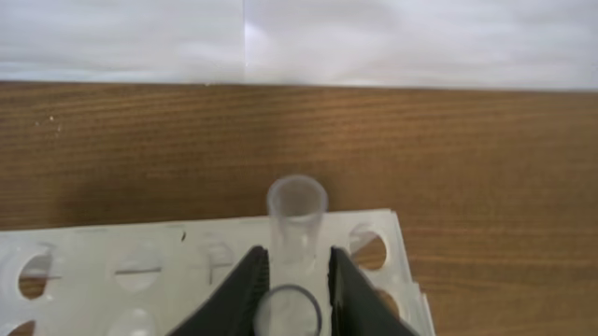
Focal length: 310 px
Looking at this photo, is the spot at pixel (389, 64) or the spot at pixel (112, 171) farther from where the picture was taken?
Answer:
The spot at pixel (389, 64).
distance camera the spot at pixel (49, 209)
Answer in millimetres.
Answer:
~205 millimetres.
If I'm looking through this camera, how far away is the spot at pixel (96, 49), in millimetres?
Answer:
~226 millimetres.
Looking at this photo, what's the depth of the spot at pixel (163, 213), in millimetres?
Answer:
~212 millimetres.
how far is the spot at pixel (112, 171) from the spot at pixel (121, 38) in real life
Answer in millimetres.
Answer:
~96 millimetres.
Let me check the distance from the spot at pixel (96, 49) to the spot at pixel (389, 64). Answer in millimetres.
Answer:
~232 millimetres.
